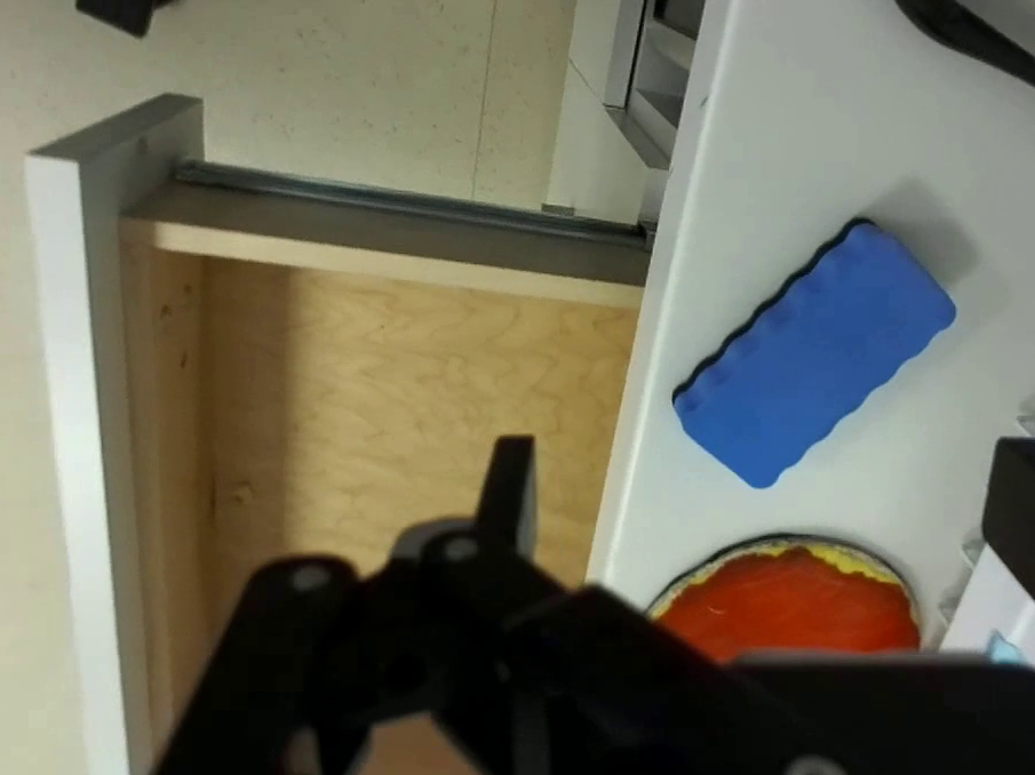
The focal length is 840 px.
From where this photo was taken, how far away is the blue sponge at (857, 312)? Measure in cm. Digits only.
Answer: 30.6
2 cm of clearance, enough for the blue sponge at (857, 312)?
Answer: No.
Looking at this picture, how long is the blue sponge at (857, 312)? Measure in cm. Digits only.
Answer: 10.2
